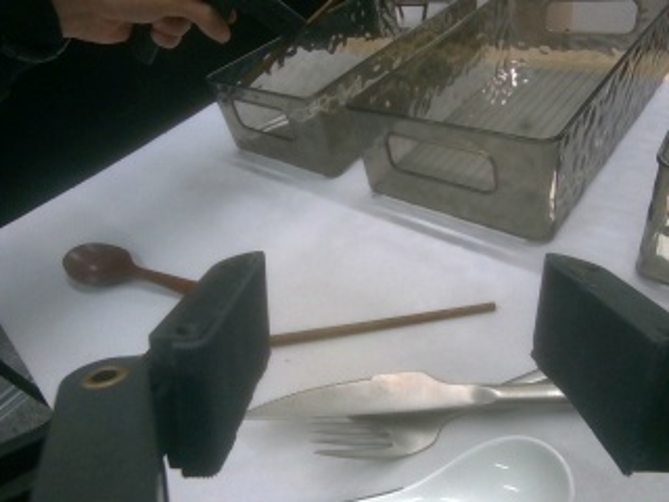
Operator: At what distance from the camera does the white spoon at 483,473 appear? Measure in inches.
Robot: 7.4 inches
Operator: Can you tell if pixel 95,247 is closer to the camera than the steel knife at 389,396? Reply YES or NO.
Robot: NO
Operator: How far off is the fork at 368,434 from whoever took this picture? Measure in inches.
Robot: 8.7 inches
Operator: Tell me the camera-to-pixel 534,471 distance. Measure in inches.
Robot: 6.9 inches
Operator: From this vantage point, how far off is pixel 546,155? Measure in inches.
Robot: 9.4 inches
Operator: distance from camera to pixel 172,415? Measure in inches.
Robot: 2.8 inches
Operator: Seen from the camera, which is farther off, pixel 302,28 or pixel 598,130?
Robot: pixel 302,28
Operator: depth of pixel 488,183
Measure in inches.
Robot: 12.1 inches
